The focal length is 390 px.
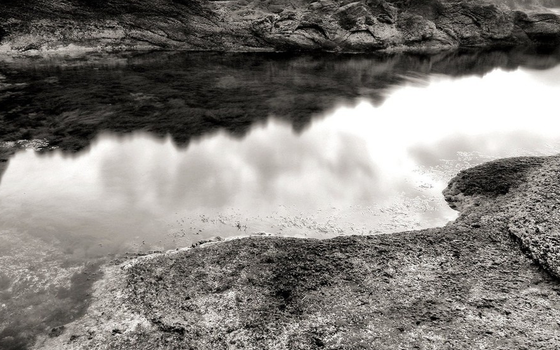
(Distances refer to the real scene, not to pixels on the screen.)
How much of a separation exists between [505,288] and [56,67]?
3027cm

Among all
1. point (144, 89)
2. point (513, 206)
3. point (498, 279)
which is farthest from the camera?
point (144, 89)

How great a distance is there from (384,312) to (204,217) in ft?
17.8

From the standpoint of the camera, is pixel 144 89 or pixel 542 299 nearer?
pixel 542 299

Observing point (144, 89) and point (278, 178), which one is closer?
point (278, 178)

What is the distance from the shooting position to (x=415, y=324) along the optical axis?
18.0ft

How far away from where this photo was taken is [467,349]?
5.05m

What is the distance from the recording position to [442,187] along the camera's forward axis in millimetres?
11704

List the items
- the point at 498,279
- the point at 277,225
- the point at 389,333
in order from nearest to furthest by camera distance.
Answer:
1. the point at 389,333
2. the point at 498,279
3. the point at 277,225

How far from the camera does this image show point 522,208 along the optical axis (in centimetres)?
794

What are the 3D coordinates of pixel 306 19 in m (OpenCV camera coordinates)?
(2.98, -18.48, 43.86)

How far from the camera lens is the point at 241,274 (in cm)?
663

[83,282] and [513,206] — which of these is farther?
[513,206]

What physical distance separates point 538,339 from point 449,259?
190 centimetres

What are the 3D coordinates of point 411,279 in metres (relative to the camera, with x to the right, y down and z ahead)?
(2.04, 1.58, 6.40)

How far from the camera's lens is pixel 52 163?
12.3m

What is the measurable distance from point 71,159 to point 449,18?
182ft

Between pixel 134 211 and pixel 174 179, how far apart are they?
2.15 meters

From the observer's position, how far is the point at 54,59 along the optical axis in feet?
97.0

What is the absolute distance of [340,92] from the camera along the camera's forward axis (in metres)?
25.6

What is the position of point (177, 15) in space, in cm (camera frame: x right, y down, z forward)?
(-1119, -1751, 3991)

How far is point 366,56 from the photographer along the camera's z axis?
4268 centimetres

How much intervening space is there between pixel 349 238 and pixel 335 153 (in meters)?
7.42
